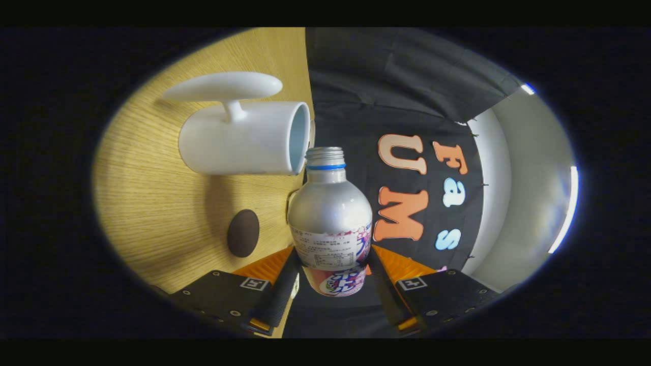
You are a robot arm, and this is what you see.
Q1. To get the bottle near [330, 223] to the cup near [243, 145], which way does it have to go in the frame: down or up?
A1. up

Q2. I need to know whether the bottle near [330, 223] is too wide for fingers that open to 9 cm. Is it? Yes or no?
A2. no

